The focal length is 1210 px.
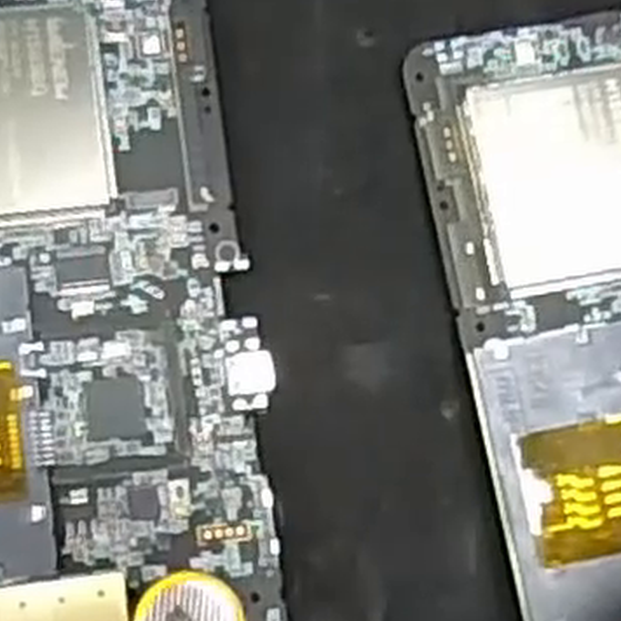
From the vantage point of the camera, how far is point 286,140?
0.781 feet

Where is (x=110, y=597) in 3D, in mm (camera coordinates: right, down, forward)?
(-36, 52, 213)

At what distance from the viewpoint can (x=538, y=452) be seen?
0.757ft

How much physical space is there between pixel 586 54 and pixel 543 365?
0.210 feet

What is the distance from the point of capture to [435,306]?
24.2cm

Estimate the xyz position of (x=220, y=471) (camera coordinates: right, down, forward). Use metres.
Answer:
(-0.017, 0.030, 0.223)

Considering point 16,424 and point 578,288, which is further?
point 578,288

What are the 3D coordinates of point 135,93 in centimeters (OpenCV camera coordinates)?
(-3.4, -4.2, 23.1)

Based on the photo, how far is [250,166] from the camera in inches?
9.24

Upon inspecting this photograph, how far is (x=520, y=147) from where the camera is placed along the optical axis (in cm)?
24.2

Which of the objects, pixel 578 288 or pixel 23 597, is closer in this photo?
pixel 23 597

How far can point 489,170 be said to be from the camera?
24.0 cm

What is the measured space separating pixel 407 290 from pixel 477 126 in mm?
34

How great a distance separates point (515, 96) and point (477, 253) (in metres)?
0.032

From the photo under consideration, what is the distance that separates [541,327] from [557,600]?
5.2 cm

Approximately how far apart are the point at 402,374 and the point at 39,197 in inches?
3.07

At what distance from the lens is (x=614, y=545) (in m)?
0.231

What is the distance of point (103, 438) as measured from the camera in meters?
0.219

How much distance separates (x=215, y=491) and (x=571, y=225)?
86 millimetres

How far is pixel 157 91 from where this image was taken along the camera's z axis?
23.2cm

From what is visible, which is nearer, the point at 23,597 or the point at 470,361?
the point at 23,597
